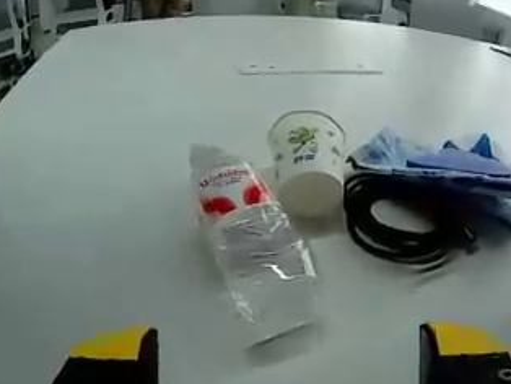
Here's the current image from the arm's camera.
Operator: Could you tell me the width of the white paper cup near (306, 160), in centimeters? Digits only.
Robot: 6
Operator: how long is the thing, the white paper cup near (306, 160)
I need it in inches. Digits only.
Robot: 4
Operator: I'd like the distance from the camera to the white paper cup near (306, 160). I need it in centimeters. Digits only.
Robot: 27
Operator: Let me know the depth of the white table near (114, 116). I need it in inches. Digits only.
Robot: 16
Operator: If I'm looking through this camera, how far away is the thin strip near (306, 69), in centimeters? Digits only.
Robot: 63
